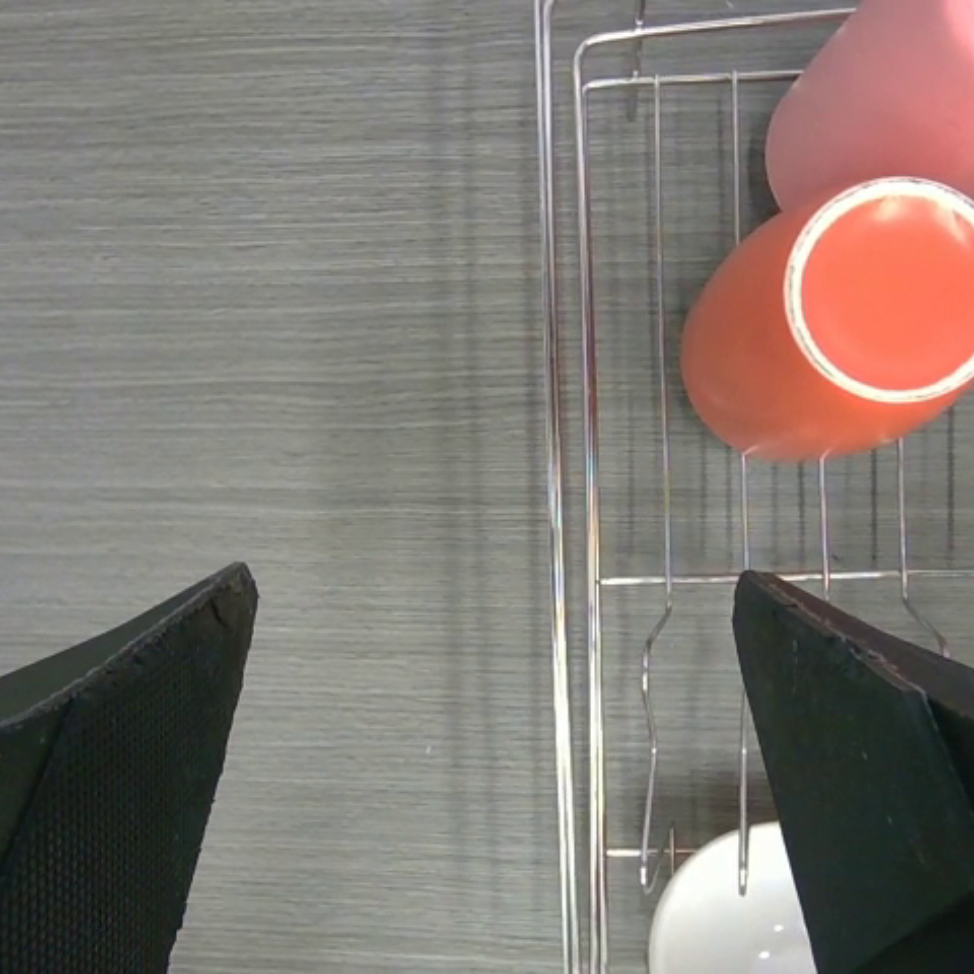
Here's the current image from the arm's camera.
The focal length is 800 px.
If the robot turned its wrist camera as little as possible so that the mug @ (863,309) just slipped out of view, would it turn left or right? left
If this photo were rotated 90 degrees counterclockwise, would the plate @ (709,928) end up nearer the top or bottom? top
